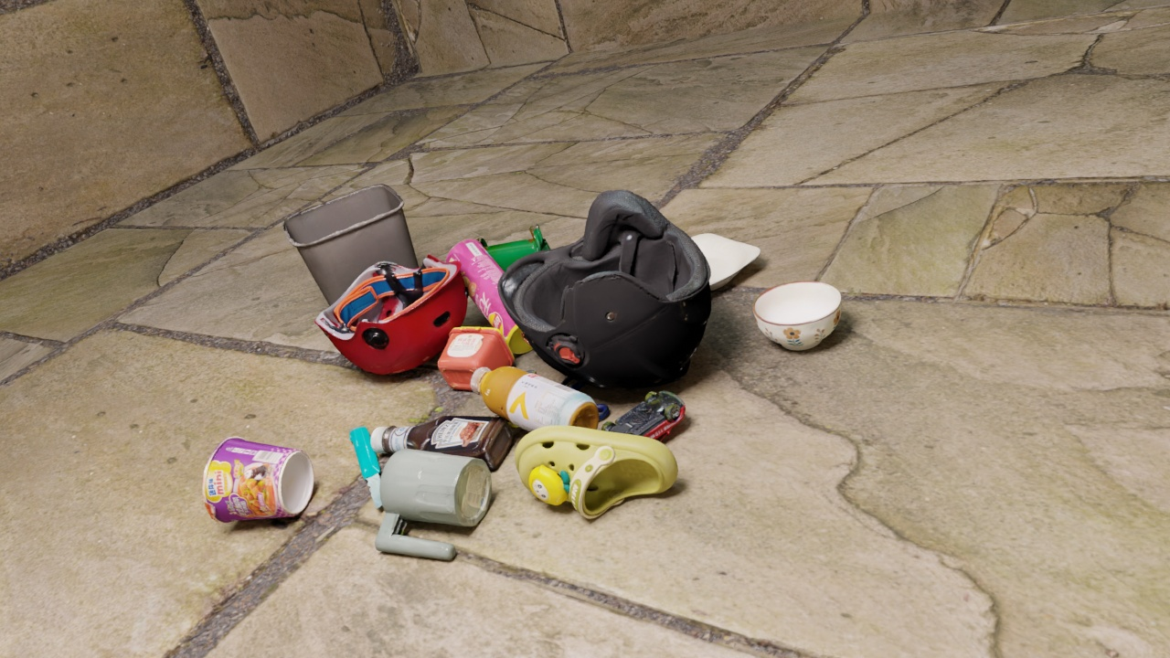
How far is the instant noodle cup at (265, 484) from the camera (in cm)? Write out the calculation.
Opposite edges: (202, 479), (314, 479)
True size: about 14.2 cm
Apparent size = 314 - 202 = 112 px
Focal length: about 840 px
Depth = focal length * true size / apparent size = 840 * 14.2 / 112 = 106.5 cm
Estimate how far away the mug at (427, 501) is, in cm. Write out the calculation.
Opposite edges: (380, 498), (492, 498)
True size: about 12.9 cm
Apparent size = 492 - 380 = 112 px
Depth = focal length * true size / apparent size = 840 * 12.9 / 112 = 96.8 cm
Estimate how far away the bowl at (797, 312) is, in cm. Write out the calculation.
Opposite edges: (753, 314), (840, 314)
True size: about 11.5 cm
Apparent size = 840 - 753 = 87 px
Depth = focal length * true size / apparent size = 840 * 11.5 / 87 = 111.0 cm
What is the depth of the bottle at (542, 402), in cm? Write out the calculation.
Opposite edges: (472, 377), (597, 428)
True size: about 16.7 cm
Apparent size = sqrt((597 - 472)^2 + (428 - 377)^2) = 135 px
Depth = focal length * true size / apparent size = 840 * 16.7 / 135 = 103.9 cm
